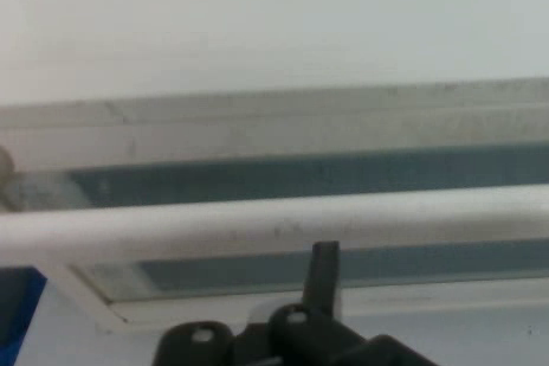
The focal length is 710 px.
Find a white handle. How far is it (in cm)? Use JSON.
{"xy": [379, 211], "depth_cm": 27.9}
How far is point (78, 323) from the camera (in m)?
0.549
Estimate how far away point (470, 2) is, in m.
0.313
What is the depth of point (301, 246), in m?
0.285
